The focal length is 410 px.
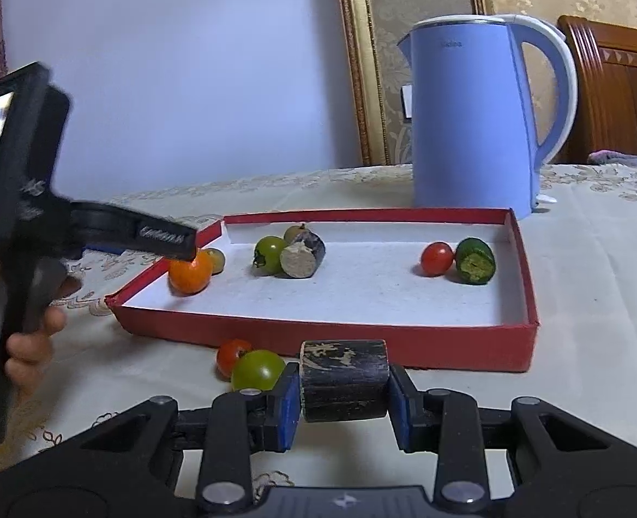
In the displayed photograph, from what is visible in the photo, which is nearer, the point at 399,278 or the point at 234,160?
the point at 399,278

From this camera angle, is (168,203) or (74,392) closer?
(74,392)

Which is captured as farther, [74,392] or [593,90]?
[593,90]

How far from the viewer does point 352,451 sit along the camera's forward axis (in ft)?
0.595

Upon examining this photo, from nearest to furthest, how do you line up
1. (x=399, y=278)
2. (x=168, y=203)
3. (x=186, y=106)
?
1. (x=399, y=278)
2. (x=168, y=203)
3. (x=186, y=106)

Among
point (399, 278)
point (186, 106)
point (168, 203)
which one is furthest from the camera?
point (186, 106)

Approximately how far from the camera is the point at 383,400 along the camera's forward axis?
0.122 metres

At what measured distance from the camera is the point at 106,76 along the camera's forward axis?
1.129 m

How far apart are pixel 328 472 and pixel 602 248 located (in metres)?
0.324

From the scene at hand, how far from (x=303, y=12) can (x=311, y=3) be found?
37 millimetres

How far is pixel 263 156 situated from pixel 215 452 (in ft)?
3.910

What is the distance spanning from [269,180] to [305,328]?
562 millimetres

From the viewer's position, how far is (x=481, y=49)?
1.169 ft

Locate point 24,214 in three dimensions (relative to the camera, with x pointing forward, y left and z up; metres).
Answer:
(0.147, 0.132, 0.021)

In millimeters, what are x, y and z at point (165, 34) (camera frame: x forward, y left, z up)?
(1070, 484, 698)

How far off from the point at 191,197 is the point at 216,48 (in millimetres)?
605

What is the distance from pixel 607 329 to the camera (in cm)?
22.0

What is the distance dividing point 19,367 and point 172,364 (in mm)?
123

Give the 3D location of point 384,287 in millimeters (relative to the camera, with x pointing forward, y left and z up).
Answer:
(323, -52, -23)

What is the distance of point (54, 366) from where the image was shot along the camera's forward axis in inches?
11.23

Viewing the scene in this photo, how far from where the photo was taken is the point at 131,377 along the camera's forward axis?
26.2 cm

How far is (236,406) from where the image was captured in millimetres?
87

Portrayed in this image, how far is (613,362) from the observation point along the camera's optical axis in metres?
0.192
